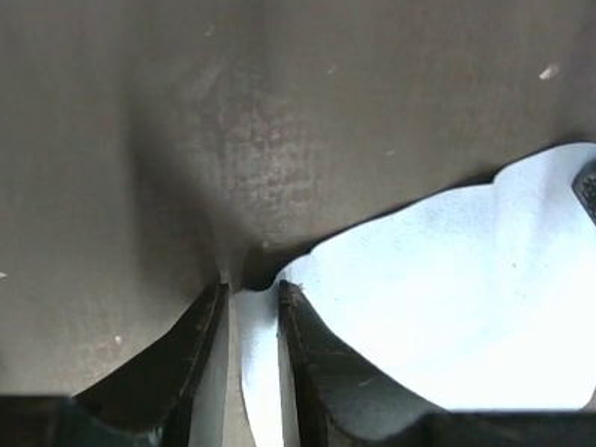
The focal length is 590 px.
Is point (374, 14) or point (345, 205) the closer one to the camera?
point (374, 14)

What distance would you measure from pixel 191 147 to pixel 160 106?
1.2 centimetres

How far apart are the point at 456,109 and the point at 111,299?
9.7cm

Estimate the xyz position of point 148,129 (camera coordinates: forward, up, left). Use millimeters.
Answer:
(121, 20, 31)

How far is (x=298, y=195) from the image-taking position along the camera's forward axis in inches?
5.66

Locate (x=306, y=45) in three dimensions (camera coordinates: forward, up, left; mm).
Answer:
(125, 38, -2)

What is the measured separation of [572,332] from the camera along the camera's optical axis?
0.218 m

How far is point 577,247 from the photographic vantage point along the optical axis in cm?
19.5

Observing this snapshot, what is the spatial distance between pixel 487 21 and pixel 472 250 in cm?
6.6

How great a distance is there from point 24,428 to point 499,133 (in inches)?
5.88

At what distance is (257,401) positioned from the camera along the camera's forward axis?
0.573ft

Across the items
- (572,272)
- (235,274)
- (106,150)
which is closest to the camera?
(106,150)

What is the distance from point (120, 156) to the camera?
121 mm

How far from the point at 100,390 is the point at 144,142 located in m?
0.059

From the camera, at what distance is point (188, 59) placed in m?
0.117

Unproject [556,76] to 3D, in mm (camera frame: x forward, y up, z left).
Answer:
(157, 38, -67)

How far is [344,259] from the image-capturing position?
6.27 inches

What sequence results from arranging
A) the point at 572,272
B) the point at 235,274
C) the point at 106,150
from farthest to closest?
1. the point at 572,272
2. the point at 235,274
3. the point at 106,150

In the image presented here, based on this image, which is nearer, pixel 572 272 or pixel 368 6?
pixel 368 6

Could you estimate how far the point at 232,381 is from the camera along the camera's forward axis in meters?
0.167

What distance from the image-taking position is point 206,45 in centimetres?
11.7

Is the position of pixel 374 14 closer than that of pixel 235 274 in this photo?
Yes

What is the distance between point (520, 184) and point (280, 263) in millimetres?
74
